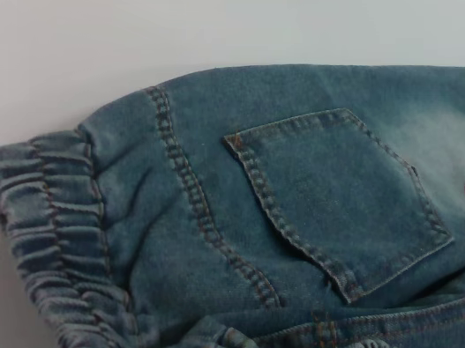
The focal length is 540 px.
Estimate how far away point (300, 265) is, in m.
0.287
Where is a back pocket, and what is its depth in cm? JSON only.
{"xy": [341, 197], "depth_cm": 34.6}
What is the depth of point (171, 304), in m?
0.246
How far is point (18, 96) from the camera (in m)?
0.290
